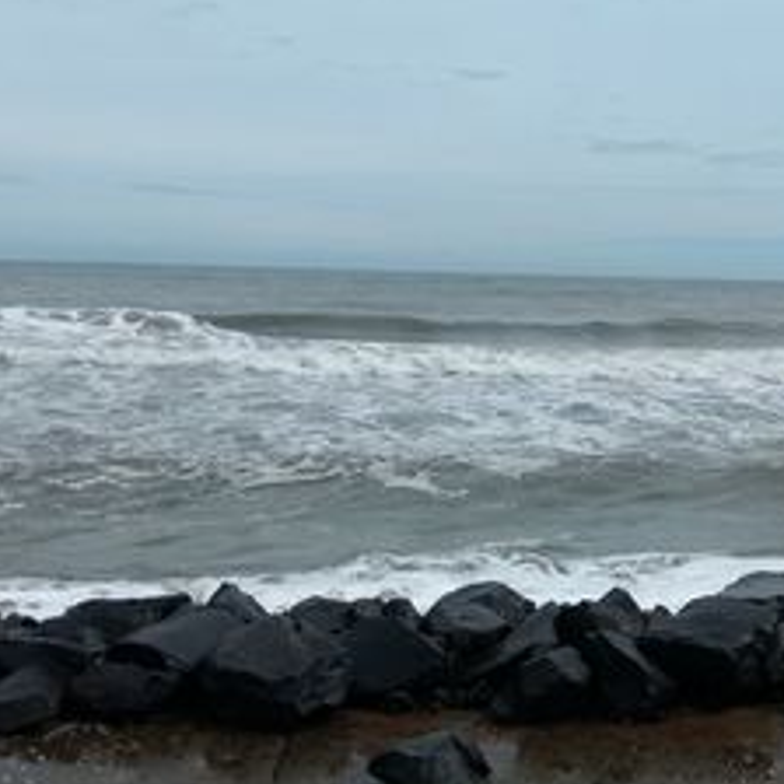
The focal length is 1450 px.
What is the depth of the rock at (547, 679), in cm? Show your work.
Edges: (493, 698), (588, 698)
True size ≈ 32.9 cm
Size in pixels = 588 − 493 = 95 px
Depth = focal length × true size ÷ size in pixels = 1450 × 32.9 ÷ 95 = 502.2 cm
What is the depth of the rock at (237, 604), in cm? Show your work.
Edges: (212, 591), (269, 614)
True size ≈ 25.0 cm
Size in pixels = √((269 − 212)² + (614 − 591)²) = 61 px
Depth = focal length × true size ÷ size in pixels = 1450 × 25.0 ÷ 61 = 594.3 cm
